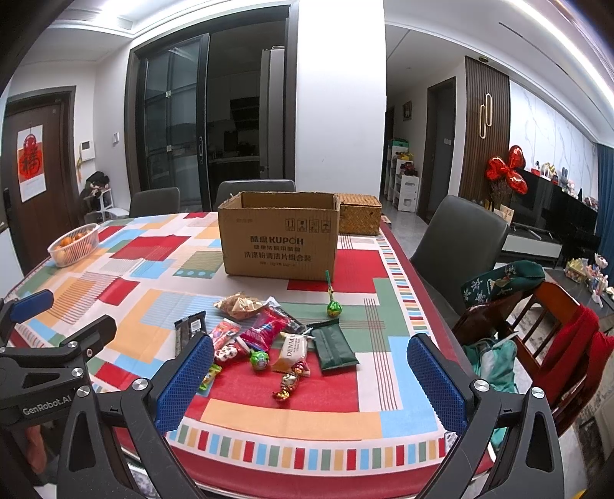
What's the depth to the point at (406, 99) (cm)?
336.0
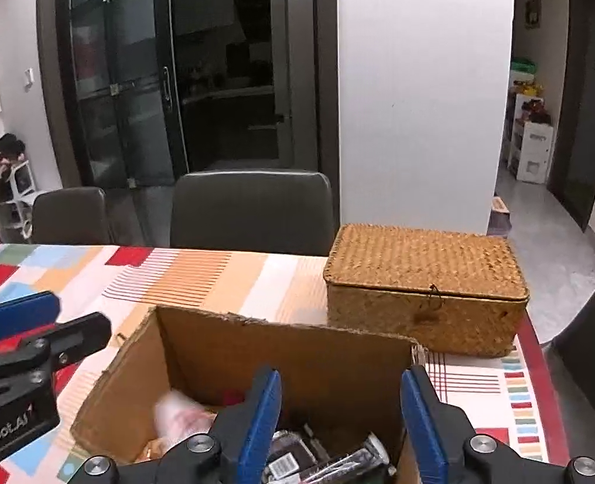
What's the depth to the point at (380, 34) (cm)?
106.0
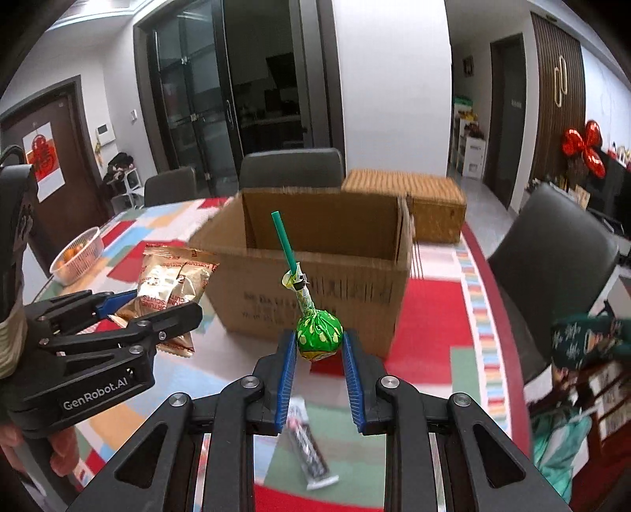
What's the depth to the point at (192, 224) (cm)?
61.9
